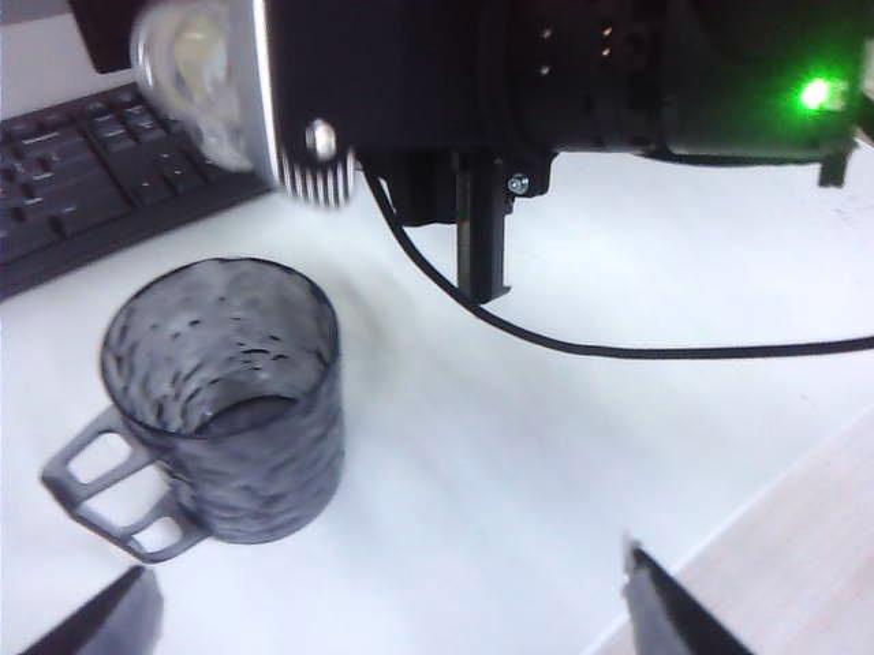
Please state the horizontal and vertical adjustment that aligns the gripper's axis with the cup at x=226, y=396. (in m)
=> left 0.099 / down 0.092
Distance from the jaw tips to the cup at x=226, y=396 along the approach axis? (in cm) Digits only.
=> 17.8
